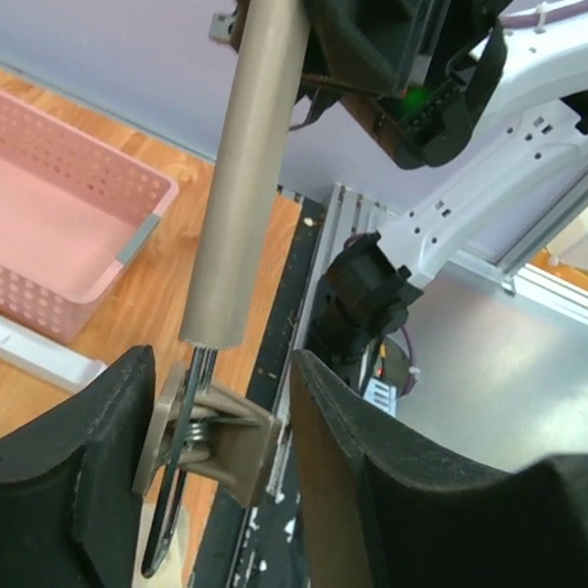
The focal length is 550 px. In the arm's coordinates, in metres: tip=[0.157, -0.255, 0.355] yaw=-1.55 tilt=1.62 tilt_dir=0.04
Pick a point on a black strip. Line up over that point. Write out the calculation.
Black strip: at (228, 518)
Going straight down, the gripper lands at: (225, 355)
Offset right in the image ≈ 0.102 m
Offset up in the image ≈ 0.091 m (measured in the arm's xy plane; from this camera angle, the point appears below the landing spot)
Image right, in the arm's axes = (cos(yaw), sin(yaw)) = (cos(-1.55), sin(-1.55)) = (0.021, -1.000)
Image up, in the arm's axes = (-sin(yaw), cos(yaw)) = (1.000, 0.021)
Move = offset right * image right + offset up * image up = 0.102 * (0.021, -1.000) + 0.091 * (1.000, 0.021) = (0.093, -0.100) m
Target = tip + move = (0.157, -0.255) + (0.093, -0.100) = (0.250, -0.355) m
Length of the move = sqrt(0.093^2 + (-0.100)^2) = 0.137 m
Lined up before the move (within 0.02 m)? 0.137 >= 0.02, so no
